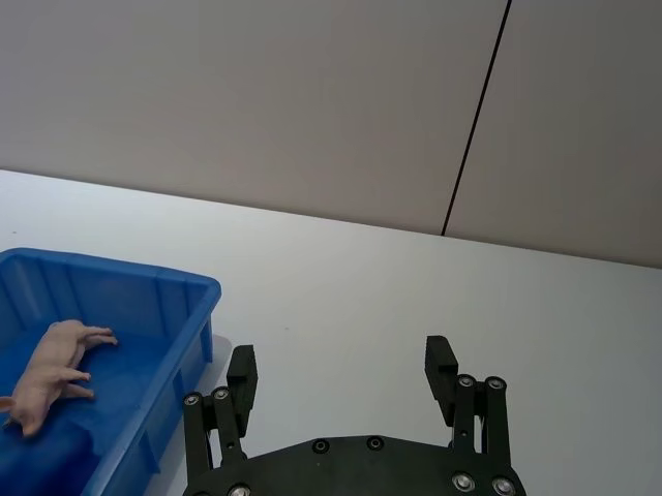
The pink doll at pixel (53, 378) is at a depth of 28.0 cm.
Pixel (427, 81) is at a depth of 45.4 cm.
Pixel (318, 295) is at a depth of 43.2 cm.
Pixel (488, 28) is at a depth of 41.7 cm.
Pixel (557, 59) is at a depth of 42.3 cm.
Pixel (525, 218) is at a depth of 53.0 cm.
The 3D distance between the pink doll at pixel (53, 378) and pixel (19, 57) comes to 44.2 cm.
